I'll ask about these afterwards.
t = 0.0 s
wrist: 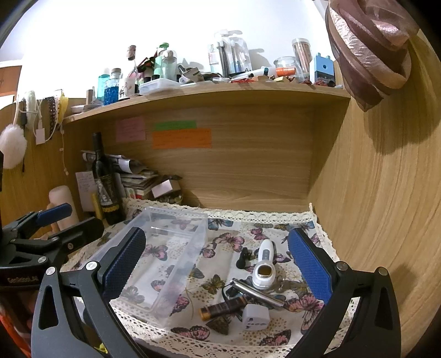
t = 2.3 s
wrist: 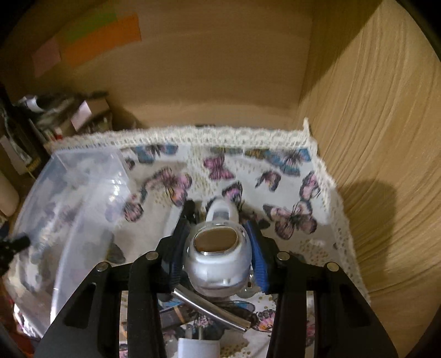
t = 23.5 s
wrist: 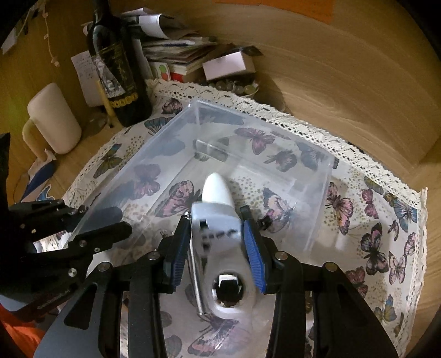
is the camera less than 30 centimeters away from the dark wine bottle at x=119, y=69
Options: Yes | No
Yes
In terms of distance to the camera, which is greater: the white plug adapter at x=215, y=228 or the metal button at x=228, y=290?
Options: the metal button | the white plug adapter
the white plug adapter
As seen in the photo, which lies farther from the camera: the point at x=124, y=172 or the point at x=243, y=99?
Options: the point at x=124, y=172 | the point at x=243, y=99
the point at x=243, y=99
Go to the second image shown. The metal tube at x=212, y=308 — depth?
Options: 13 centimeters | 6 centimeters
13 centimeters
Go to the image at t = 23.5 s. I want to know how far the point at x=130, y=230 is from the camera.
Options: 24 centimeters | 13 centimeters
13 centimeters
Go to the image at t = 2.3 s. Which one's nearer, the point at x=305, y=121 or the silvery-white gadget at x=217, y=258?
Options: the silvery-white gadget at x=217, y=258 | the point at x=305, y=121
the silvery-white gadget at x=217, y=258
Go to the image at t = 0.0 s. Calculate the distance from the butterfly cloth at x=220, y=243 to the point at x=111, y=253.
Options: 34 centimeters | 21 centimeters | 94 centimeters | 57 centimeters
34 centimeters
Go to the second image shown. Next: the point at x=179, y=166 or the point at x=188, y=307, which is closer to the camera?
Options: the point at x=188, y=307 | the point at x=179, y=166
the point at x=188, y=307
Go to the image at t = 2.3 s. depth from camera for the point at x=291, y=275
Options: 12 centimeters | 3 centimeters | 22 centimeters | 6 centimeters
6 centimeters
